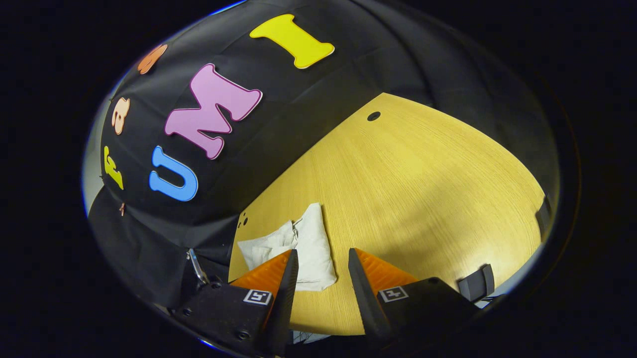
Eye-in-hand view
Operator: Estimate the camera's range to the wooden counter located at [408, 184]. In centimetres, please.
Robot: 25.0 cm.
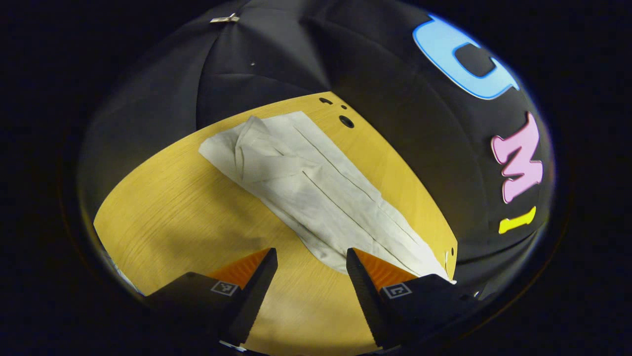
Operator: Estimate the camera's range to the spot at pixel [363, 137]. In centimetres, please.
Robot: 44.4 cm.
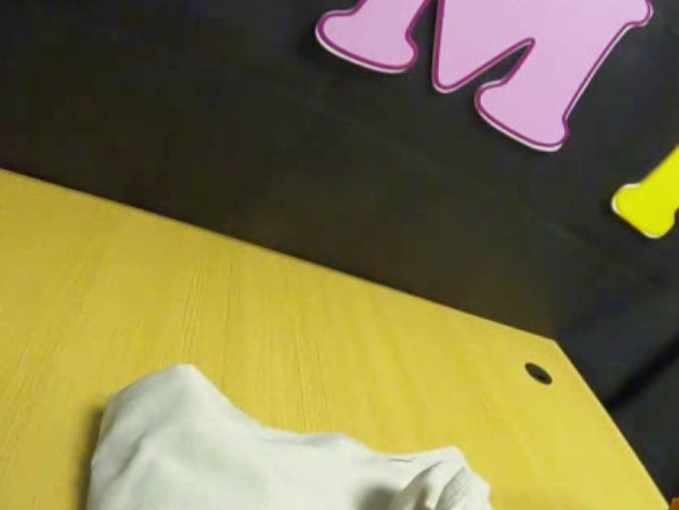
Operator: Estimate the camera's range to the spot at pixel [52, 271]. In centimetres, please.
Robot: 49.7 cm.
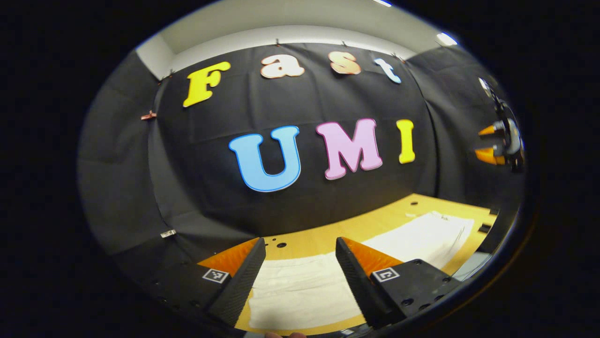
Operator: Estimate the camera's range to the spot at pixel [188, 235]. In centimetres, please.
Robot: 55.6 cm.
